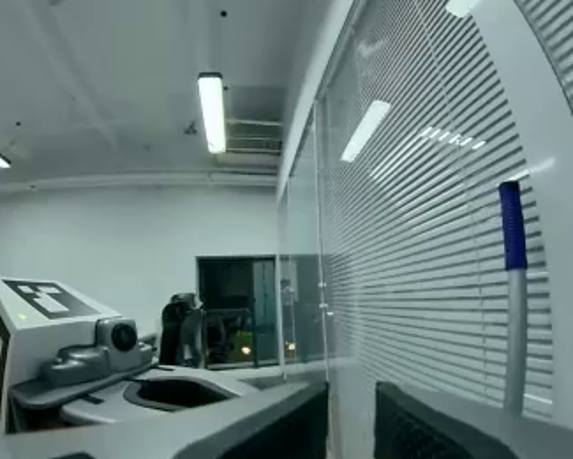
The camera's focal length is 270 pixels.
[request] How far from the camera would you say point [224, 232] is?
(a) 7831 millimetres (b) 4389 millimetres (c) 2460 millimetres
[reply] (b) 4389 millimetres
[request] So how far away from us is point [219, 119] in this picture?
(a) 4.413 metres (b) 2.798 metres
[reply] (b) 2.798 metres
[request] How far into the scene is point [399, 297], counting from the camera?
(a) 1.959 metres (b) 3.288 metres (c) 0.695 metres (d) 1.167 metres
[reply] (c) 0.695 metres
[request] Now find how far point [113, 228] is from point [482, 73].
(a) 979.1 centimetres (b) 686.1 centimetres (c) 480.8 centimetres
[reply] (c) 480.8 centimetres
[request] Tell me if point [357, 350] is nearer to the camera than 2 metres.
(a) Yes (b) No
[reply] (a) Yes
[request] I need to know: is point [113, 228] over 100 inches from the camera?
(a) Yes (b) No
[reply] (a) Yes
